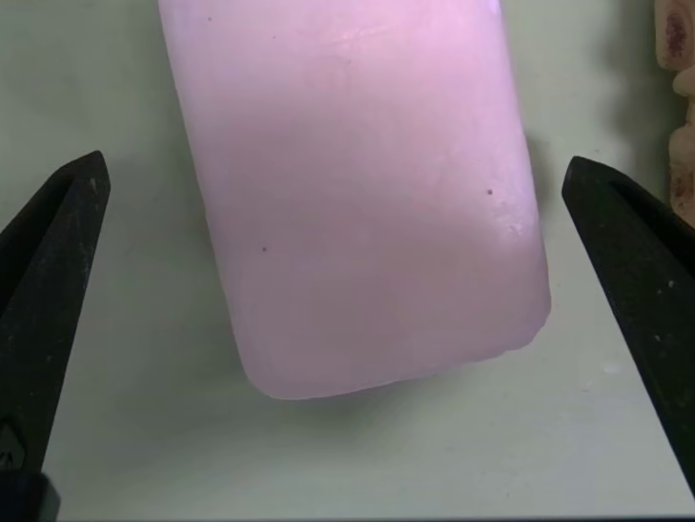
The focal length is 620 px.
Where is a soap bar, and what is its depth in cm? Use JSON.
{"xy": [334, 32], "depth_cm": 10.6}
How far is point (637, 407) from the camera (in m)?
0.142
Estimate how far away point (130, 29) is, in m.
0.132
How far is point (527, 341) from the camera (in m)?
0.115
